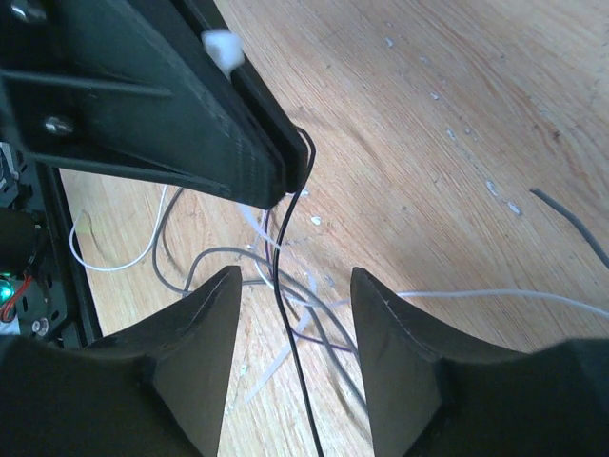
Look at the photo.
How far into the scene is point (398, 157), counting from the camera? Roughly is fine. Approximately 22 cm.
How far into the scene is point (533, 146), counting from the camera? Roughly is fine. Approximately 19 cm.
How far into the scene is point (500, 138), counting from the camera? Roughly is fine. Approximately 20 cm.
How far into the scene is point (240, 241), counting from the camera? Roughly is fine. Approximately 26 cm.
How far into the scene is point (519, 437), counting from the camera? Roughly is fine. Approximately 4 cm.
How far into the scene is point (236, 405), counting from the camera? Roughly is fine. Approximately 24 cm.
